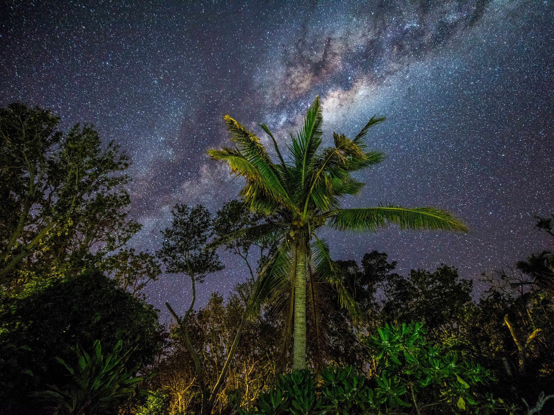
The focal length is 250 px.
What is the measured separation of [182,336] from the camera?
14967 millimetres

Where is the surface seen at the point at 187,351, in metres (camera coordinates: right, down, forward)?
(-6.12, 10.03, 17.96)

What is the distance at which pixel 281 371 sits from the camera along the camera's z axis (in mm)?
6525

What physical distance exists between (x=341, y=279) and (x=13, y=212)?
12494mm

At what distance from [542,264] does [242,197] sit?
1782cm

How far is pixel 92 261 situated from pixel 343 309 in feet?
42.6

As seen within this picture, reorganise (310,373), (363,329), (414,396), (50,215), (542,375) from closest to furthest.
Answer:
1. (414,396)
2. (310,373)
3. (542,375)
4. (50,215)
5. (363,329)

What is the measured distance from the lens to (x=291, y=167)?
317 inches

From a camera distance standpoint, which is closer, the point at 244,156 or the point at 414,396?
the point at 414,396

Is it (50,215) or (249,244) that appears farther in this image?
(249,244)

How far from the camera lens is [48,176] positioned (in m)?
10.6

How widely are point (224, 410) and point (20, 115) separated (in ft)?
53.4

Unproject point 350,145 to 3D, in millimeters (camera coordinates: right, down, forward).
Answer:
(1973, -1637, 6602)

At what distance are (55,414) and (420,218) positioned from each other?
8.68 metres

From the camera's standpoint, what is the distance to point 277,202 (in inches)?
310

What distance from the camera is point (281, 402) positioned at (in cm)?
292

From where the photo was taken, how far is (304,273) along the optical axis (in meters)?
7.06

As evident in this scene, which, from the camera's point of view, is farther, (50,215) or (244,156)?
(50,215)

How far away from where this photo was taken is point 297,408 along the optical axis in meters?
2.68

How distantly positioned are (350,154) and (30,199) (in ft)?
38.4

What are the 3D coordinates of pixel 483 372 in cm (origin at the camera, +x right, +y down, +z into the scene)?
(230, 184, 269)

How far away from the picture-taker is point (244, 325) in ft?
44.4

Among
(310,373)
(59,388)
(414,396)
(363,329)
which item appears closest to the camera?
(414,396)
